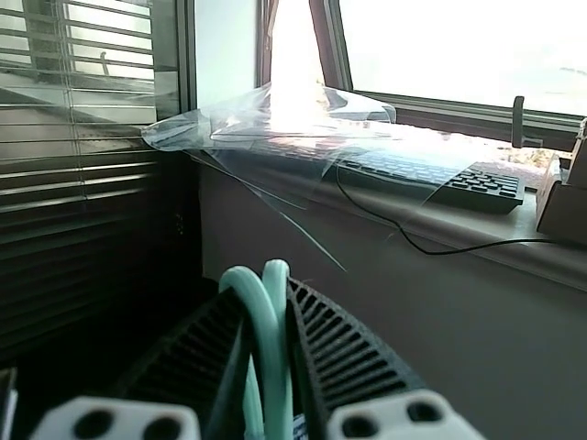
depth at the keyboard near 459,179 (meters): 0.50
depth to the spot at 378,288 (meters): 0.54
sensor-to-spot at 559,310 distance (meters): 0.39
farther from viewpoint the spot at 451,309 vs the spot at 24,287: spot at 24,287
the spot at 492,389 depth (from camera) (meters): 0.47
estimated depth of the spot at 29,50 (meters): 0.58
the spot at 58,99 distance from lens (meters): 0.62
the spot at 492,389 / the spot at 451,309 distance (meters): 0.10
